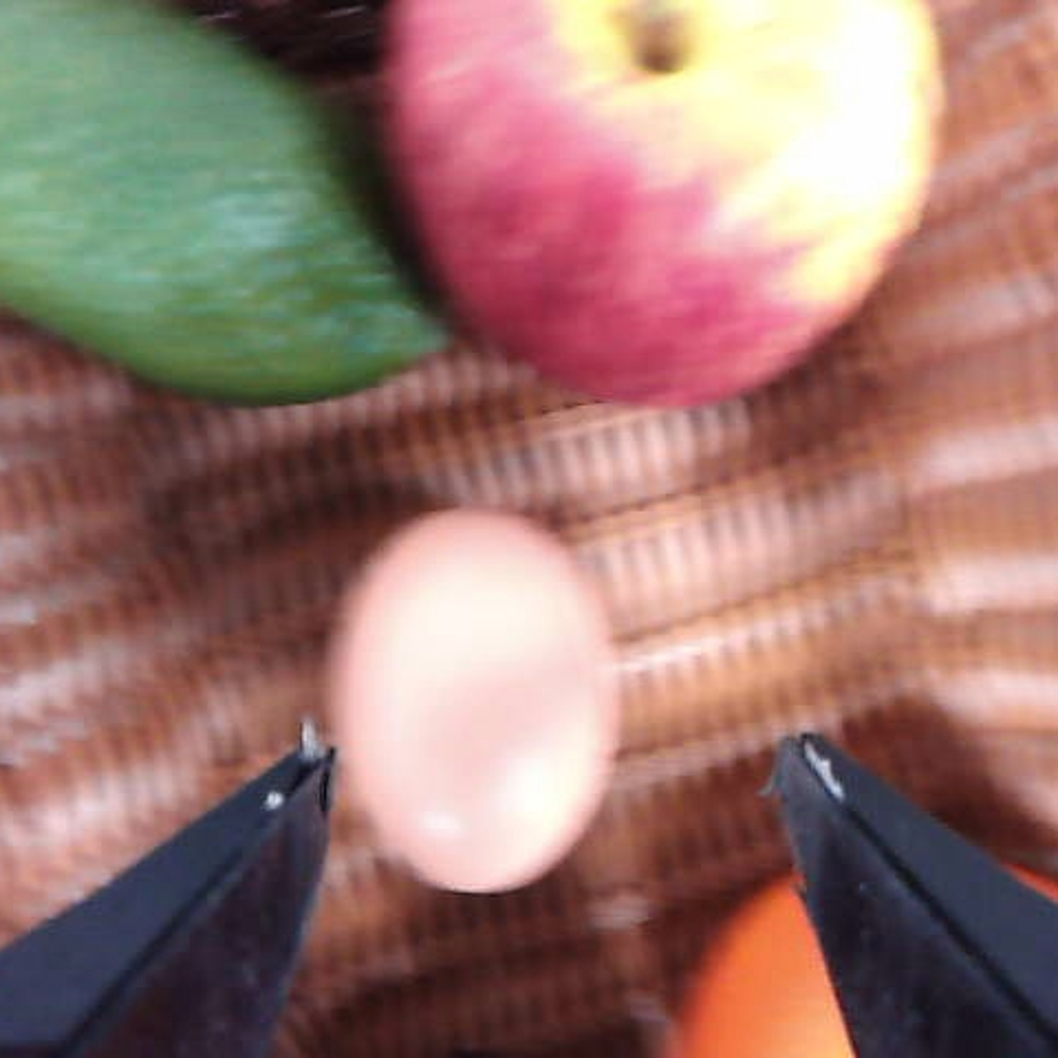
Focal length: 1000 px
If the egg at (470,666) and the red apple swapped places, which one would move leftward in the picture, the egg at (470,666) or the red apple? the red apple
Would the left-right distance between the green avocado-like fruit at (98,164) and the egg at (470,666) start shrinking if the green avocado-like fruit at (98,164) rolled toward the left of the picture? no
If a detector's box for the red apple landed squarely on the green avocado-like fruit at (98,164), is the box displaced to the right or left of where it belongs? left
If a hand at the photo's centre reaches for the basket at (951,552), does it go right or left? right
